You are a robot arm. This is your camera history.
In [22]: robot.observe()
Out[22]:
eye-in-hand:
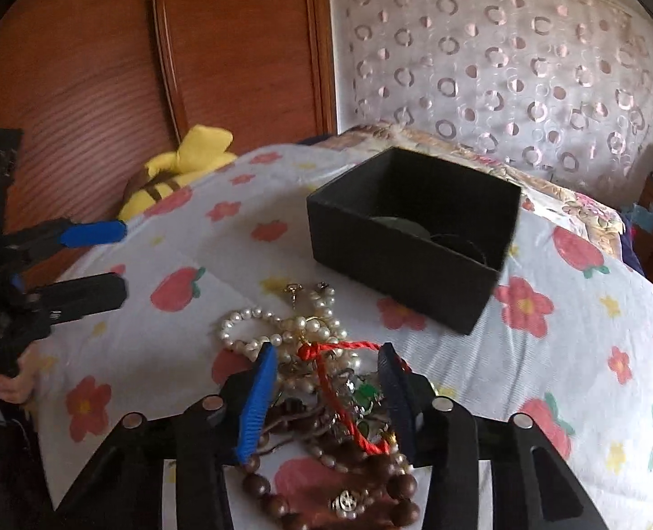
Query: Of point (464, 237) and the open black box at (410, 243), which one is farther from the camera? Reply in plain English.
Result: I think point (464, 237).
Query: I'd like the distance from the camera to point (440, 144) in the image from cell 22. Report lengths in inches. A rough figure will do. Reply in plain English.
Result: Its depth is about 45 in.
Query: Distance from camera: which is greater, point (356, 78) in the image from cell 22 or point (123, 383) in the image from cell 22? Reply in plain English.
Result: The farther one is point (356, 78) in the image from cell 22.
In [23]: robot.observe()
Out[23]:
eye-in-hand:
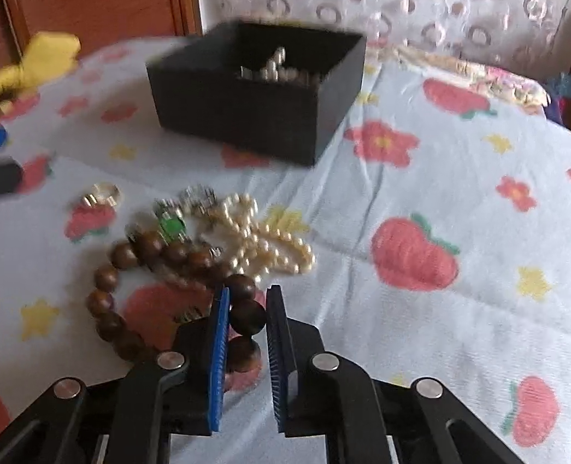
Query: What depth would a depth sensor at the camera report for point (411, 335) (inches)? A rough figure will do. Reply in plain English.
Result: The camera is 5 in from point (411, 335).
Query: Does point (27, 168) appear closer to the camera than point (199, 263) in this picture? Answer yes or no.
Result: no
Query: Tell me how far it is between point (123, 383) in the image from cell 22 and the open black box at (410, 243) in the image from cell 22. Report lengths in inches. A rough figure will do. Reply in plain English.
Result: Roughly 8 in in a straight line.
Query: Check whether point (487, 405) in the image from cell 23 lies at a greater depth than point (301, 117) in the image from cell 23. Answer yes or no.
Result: no
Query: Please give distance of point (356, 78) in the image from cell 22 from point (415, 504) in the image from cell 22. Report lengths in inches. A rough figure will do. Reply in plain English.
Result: 92 in or so.
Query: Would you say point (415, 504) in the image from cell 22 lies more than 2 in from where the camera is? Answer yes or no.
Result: yes
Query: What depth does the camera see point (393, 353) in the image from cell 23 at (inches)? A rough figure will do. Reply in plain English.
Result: Roughly 5 in.
